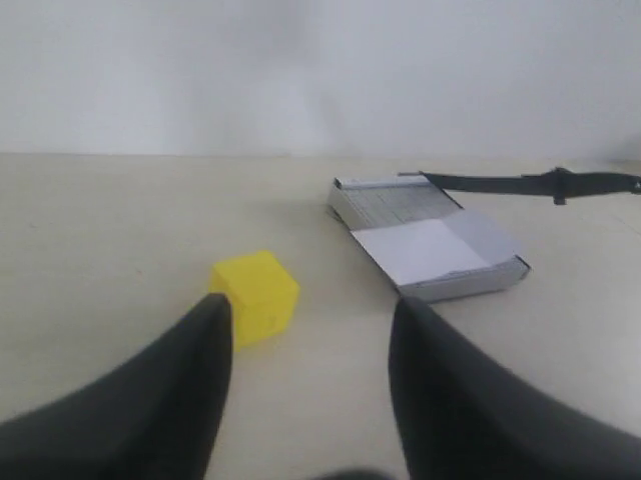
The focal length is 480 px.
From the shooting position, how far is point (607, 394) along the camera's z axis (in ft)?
1.694

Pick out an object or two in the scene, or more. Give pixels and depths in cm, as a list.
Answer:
- yellow cube [257, 292]: 43.4 cm
- white paper [426, 251]: 59.5 cm
- cutter blade [501, 182]: 65.3 cm

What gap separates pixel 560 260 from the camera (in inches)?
28.47

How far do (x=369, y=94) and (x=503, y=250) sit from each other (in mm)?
333

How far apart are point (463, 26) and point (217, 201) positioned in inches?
19.22

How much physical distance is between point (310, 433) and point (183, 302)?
18.0 cm

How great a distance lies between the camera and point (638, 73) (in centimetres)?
103.9

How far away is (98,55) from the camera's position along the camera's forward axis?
0.600 meters

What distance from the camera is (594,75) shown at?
3.240ft

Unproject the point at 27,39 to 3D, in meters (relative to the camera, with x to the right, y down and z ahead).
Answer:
(-0.330, -0.206, 0.562)

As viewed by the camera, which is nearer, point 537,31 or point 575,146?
point 537,31

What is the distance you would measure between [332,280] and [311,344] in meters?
0.104

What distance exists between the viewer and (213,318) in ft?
0.326

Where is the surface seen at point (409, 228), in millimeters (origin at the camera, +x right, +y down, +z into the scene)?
(125, 13, 631)

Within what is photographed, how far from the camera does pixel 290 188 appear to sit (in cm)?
72.1

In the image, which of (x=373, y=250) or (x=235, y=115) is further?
(x=235, y=115)

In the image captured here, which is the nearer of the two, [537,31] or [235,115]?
[235,115]

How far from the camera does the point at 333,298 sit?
1.777 feet
